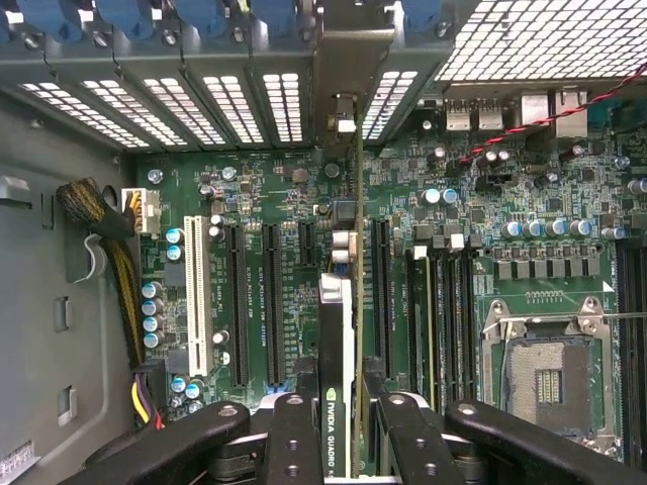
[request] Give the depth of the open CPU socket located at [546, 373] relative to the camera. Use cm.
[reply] Maybe 22.8 cm.
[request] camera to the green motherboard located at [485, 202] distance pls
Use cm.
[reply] 23.0 cm from the camera.
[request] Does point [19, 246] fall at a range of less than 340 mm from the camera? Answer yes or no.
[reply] Yes
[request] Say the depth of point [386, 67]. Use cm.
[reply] It's 13.0 cm away.
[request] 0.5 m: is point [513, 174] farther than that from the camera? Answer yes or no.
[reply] No
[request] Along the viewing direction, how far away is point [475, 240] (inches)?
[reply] I'd say 8.3 in.
